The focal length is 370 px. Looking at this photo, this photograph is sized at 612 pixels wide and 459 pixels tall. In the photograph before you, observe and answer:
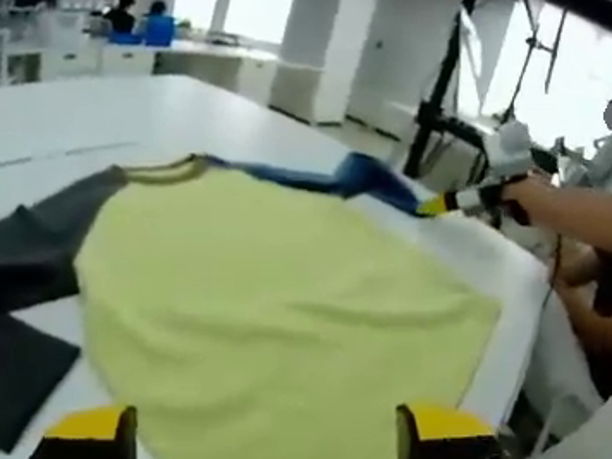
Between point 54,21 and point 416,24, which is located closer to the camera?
point 54,21

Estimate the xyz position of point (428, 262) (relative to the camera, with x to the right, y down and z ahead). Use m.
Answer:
(0.145, 0.036, 0.412)

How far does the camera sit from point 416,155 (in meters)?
0.892

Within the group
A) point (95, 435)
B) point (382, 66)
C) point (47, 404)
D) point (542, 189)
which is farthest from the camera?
point (382, 66)

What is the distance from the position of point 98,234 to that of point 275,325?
176mm

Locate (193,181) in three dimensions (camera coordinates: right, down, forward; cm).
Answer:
(-13.3, -5.9, 41.9)

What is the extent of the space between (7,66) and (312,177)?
83.77 inches

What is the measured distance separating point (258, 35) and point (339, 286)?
5539 mm

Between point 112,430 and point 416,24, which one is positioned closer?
point 112,430

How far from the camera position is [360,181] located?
1.828 ft

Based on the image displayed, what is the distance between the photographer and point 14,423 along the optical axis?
0.128m

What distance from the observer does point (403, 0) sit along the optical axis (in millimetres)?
4078

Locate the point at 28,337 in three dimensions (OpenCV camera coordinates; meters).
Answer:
(-0.177, 0.067, 0.177)

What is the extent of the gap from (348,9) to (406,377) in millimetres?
4353

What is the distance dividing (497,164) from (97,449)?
0.508 m

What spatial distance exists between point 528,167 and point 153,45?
2.564 metres

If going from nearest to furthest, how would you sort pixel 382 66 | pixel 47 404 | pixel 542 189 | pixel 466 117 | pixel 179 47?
1. pixel 47 404
2. pixel 542 189
3. pixel 466 117
4. pixel 179 47
5. pixel 382 66

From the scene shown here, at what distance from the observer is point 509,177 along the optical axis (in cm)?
44.1

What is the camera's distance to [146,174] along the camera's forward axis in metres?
0.403

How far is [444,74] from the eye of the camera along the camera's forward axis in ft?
2.594

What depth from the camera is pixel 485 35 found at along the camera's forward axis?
11.884 ft

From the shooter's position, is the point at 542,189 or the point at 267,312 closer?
the point at 267,312

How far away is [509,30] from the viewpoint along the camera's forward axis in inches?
134.49
